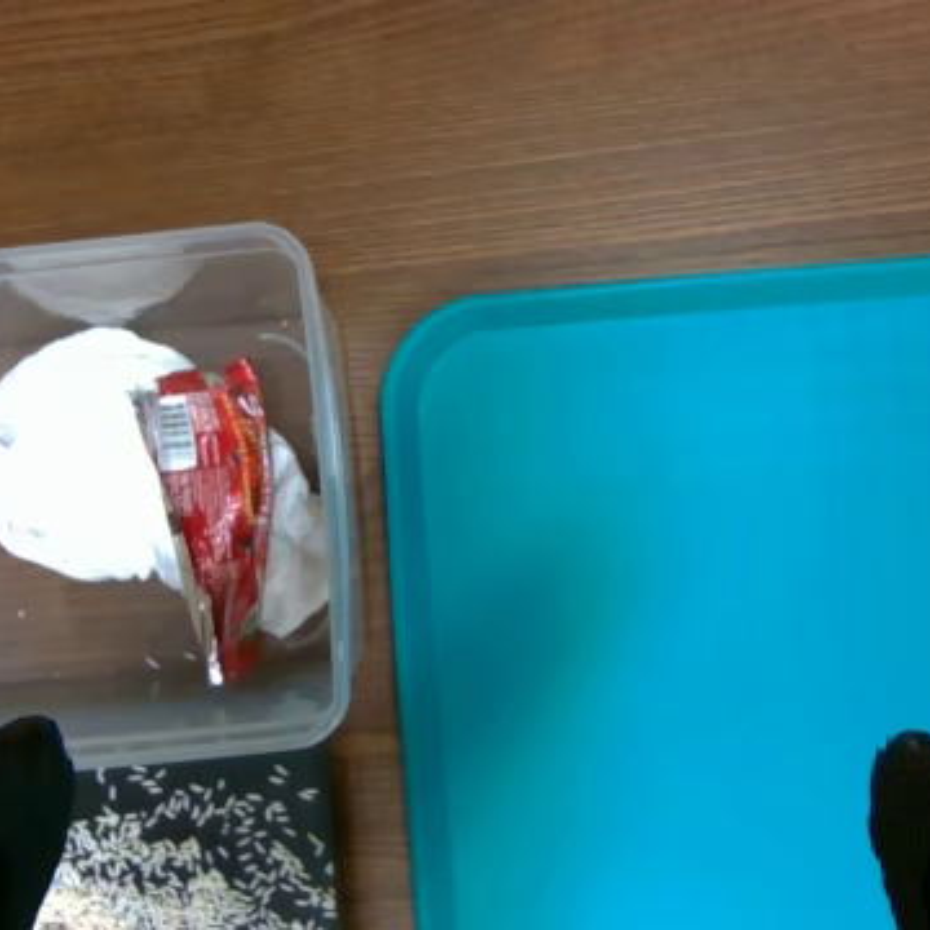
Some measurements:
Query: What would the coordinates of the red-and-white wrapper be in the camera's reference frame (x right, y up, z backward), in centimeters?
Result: (-10.9, -1.6, -35.7)
